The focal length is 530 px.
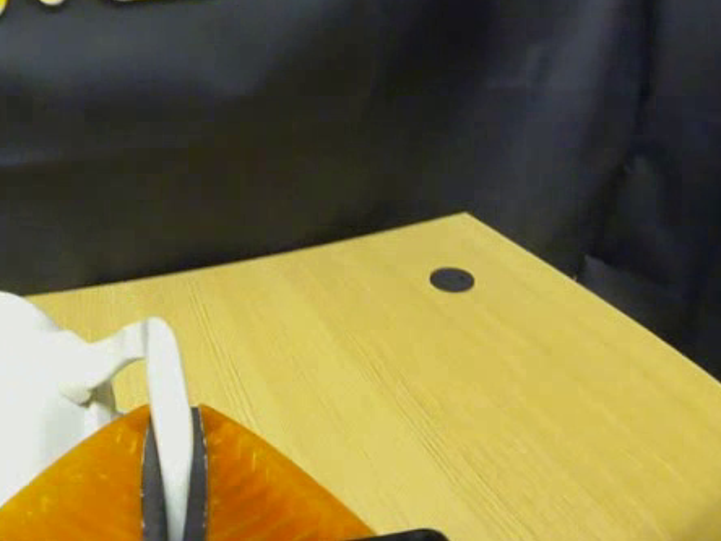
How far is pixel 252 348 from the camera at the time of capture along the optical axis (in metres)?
0.47

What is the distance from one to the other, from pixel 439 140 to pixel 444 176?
5.9cm

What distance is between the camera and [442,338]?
50.6 cm

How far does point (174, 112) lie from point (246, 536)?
1.562 feet

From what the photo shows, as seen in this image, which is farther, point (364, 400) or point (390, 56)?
point (390, 56)

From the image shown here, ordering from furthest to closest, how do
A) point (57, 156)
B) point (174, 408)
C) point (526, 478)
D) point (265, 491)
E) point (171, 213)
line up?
point (171, 213), point (57, 156), point (526, 478), point (174, 408), point (265, 491)

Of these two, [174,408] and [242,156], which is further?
[242,156]

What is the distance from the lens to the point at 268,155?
1.785 ft

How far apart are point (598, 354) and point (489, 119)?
0.38 metres

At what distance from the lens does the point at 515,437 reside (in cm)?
39.9

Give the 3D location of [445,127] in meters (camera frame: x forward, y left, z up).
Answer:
(0.641, -0.118, 0.200)

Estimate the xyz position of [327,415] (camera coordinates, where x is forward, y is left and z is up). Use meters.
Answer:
(0.412, 0.020, -0.134)

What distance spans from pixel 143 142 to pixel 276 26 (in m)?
0.20

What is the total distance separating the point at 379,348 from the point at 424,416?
98 mm

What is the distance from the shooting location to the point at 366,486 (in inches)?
13.83

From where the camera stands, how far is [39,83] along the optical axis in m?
0.38

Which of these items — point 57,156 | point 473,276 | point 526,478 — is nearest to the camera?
point 526,478

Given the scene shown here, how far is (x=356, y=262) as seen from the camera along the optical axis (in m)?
0.62

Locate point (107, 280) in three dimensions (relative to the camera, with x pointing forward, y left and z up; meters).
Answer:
(0.536, 0.283, -0.019)

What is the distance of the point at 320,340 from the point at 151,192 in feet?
0.81

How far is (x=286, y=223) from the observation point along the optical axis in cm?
60.9

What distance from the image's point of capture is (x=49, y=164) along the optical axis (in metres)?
0.43

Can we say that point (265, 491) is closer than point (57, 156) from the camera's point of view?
Yes
